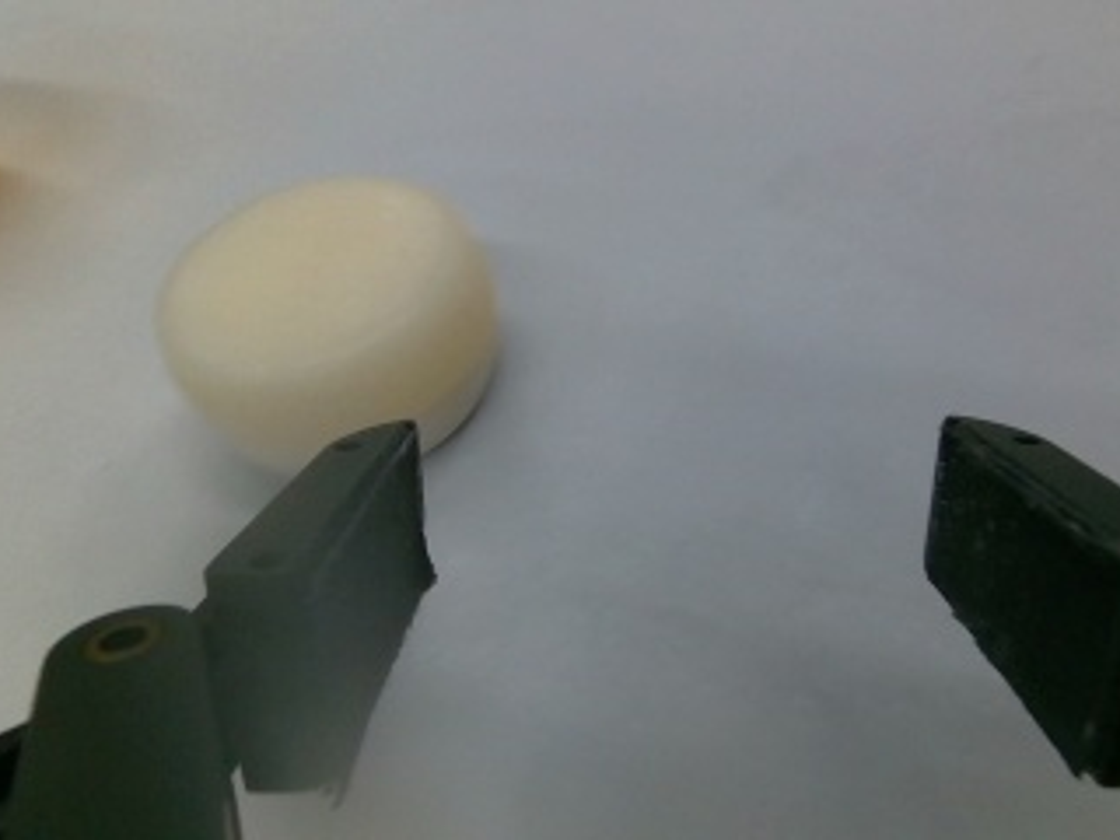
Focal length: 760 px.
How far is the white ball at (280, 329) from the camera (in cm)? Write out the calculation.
True size: about 6.4 cm
Endpoints: (161, 348), (490, 298)
Apparent size = sqrt((490 - 161)^2 + (348 - 298)^2) = 333 px
Depth = focal length * true size / apparent size = 760 * 6.4 / 333 = 14.6 cm
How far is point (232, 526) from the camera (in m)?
0.160
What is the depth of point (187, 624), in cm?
6.5
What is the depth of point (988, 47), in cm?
24.5
